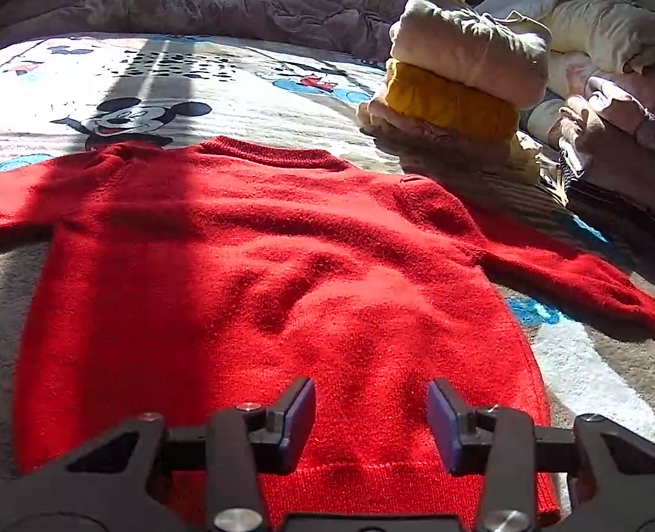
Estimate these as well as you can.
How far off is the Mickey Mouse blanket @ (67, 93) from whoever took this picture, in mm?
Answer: 570
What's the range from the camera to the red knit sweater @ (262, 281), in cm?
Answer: 26.6
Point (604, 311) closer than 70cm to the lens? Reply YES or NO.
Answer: YES
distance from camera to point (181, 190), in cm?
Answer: 35.0
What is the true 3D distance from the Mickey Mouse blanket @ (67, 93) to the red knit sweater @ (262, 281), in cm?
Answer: 54.3
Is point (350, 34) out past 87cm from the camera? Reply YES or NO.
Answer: YES
